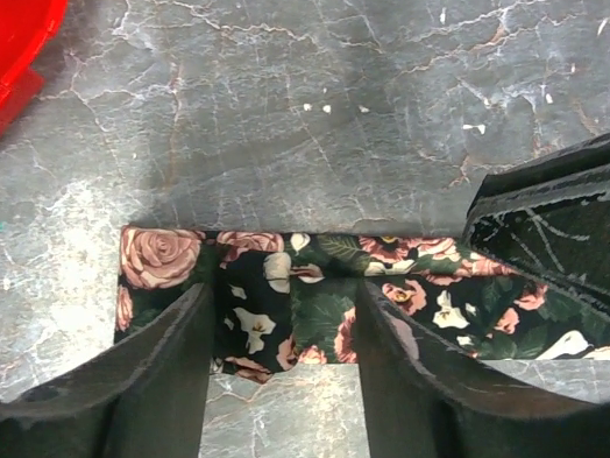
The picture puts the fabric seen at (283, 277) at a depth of 169 millimeters.
